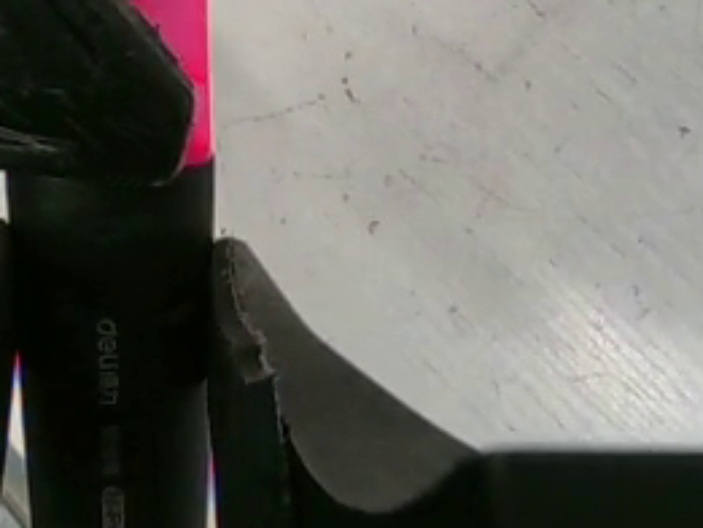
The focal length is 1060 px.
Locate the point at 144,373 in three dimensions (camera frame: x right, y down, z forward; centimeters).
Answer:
(-2.7, 1.4, 13.7)

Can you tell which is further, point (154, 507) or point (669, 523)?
point (154, 507)

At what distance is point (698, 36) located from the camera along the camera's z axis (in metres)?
0.224

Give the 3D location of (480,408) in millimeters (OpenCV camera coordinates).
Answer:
(29, 33, 257)

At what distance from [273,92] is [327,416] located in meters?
0.185

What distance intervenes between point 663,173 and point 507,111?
0.114 ft

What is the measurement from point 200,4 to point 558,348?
14.3 centimetres

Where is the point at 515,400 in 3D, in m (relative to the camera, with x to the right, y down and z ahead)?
(0.036, 0.030, 0.253)

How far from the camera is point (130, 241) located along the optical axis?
0.130 meters

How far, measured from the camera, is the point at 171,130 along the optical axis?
0.115 metres

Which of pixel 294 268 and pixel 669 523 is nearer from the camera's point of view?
pixel 669 523

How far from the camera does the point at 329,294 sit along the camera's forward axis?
0.267m

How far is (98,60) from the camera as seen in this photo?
107mm

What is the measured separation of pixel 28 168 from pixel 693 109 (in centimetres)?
15.6

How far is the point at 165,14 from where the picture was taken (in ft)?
0.414

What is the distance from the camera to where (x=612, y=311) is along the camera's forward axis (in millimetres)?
241

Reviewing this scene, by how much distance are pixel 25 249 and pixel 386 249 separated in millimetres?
137

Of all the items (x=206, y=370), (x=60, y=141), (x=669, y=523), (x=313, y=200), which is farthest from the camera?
(x=313, y=200)

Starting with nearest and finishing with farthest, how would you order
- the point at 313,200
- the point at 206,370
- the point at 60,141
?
the point at 60,141 → the point at 206,370 → the point at 313,200

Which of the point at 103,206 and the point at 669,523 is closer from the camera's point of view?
the point at 669,523

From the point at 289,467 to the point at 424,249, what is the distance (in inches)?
7.16

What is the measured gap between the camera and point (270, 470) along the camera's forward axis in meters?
0.074

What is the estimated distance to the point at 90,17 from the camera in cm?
10.4
